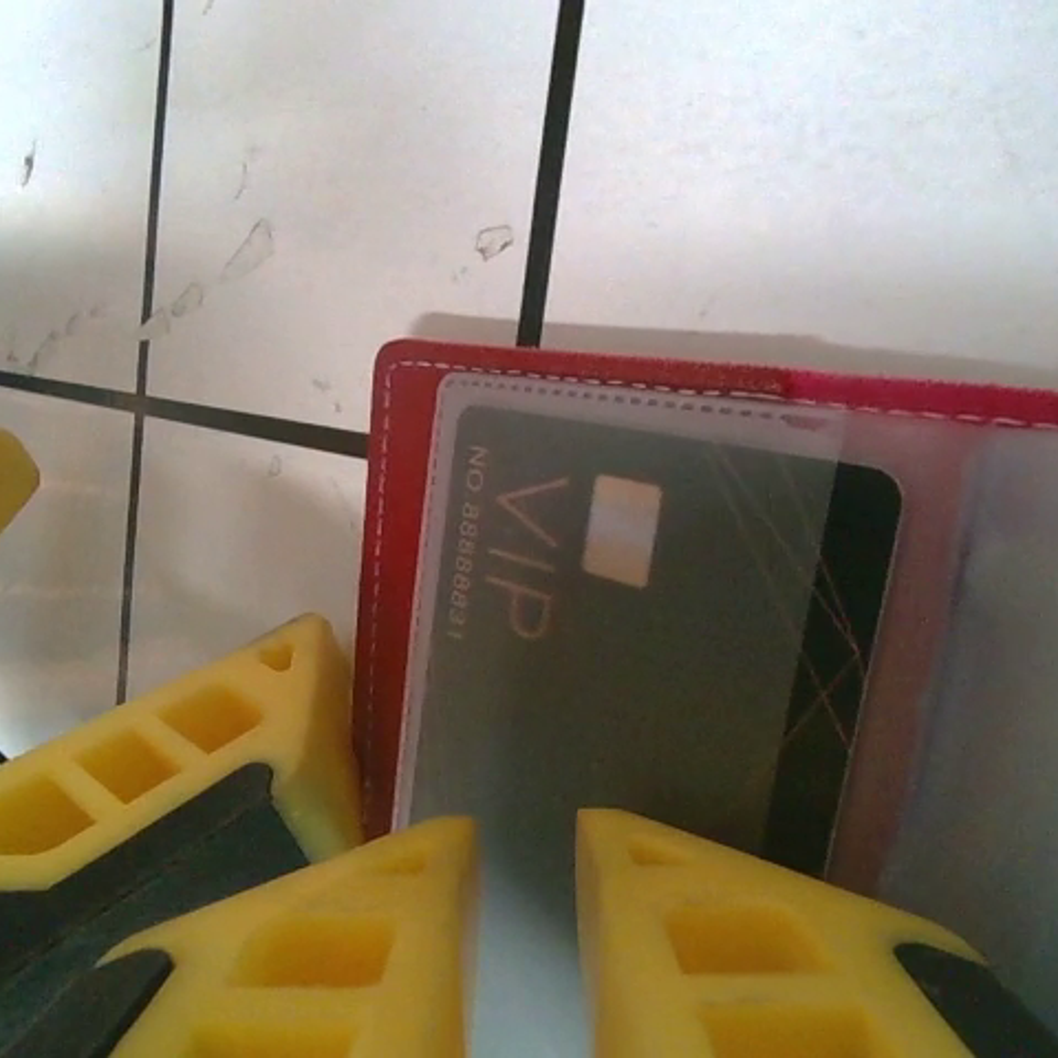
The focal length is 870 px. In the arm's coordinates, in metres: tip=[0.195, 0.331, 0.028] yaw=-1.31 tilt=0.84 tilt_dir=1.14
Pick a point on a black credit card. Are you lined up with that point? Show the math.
Black credit card: at (684, 638)
Where the gripper would land if lowered straight down: (573, 839)
Offset right in the picture ≈ 0.016 m
Offset up in the picture ≈ 0.024 m
Picture right, in the arm's axes = (cos(yaw), sin(yaw)) = (cos(-1.31), sin(-1.31)) = (0.258, -0.966)
Picture up, in the arm's axes = (-sin(yaw), cos(yaw)) = (0.966, 0.258)
Move = offset right × picture right + offset up × picture up = 0.016 × (0.258, -0.966) + 0.024 × (0.966, 0.258) = (0.027, -0.009) m
Goal = tip + move = (0.195, 0.331) + (0.027, -0.009) = (0.222, 0.322) m
Distance to move = √(0.027² + (-0.009)²) = 0.028 m
Lined up (within 0.02 m)? 0.028 ≥ 0.02, so no
